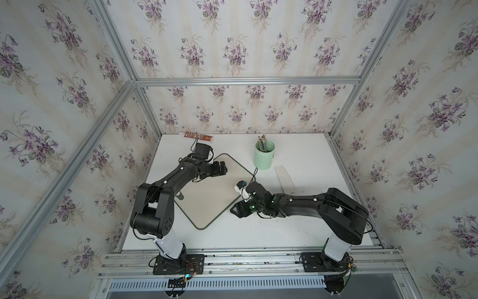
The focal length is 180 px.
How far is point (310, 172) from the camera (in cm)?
104.1
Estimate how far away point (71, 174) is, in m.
0.578
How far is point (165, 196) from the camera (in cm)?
46.9
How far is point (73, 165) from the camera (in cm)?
59.6
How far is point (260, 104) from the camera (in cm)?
111.6
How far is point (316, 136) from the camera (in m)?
1.248
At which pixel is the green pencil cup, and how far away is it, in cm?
(263, 160), 101.6 cm
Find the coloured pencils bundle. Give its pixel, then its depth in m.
(262, 141), 0.954 m
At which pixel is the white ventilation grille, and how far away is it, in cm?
(113, 285), 70.3 cm
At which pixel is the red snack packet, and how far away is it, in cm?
(188, 135), 120.5 cm
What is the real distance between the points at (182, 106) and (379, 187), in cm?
115.5
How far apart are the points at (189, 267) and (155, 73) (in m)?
0.934
